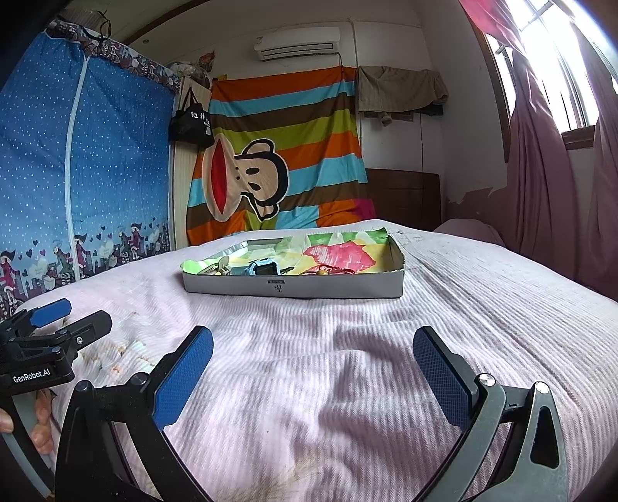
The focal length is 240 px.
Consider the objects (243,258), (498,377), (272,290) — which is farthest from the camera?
(243,258)

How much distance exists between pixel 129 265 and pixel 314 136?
5.466 feet

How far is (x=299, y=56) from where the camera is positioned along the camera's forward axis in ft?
5.32

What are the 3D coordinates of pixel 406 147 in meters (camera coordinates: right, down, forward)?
(0.786, -0.925, 1.666)

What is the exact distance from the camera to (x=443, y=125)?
1523 millimetres

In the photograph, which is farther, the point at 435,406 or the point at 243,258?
the point at 243,258

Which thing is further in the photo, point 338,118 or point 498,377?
point 338,118

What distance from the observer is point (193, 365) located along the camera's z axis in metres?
0.09

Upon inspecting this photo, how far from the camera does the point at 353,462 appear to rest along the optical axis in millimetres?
102

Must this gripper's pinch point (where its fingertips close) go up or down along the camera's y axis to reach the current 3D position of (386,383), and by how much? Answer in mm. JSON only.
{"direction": "down", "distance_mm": 54}

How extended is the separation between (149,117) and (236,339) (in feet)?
4.62

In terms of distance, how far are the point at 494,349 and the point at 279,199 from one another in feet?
5.37

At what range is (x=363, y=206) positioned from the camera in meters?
1.65

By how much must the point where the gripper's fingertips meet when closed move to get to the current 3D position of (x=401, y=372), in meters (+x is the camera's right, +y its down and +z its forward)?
(0.067, 0.047, 0.026)

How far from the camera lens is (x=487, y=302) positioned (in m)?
0.19

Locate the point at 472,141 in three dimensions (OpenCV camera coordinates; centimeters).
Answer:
(105.1, -77.7, 113.2)

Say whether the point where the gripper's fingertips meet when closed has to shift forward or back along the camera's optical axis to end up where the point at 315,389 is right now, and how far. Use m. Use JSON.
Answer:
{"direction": "forward", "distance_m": 0.039}

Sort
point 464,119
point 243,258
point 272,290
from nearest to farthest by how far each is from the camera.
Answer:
point 272,290, point 243,258, point 464,119

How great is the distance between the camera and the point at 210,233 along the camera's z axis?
1.51m

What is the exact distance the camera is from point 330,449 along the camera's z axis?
115 millimetres

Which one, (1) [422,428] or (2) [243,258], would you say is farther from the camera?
(2) [243,258]

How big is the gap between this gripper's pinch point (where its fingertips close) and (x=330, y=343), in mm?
114

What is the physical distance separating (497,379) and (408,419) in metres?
0.07

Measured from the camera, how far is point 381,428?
4.66 inches

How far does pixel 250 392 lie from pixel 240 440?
42 mm

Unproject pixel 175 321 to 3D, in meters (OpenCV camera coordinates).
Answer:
(-0.181, 0.082, 0.274)

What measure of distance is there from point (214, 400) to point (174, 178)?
159.9 centimetres
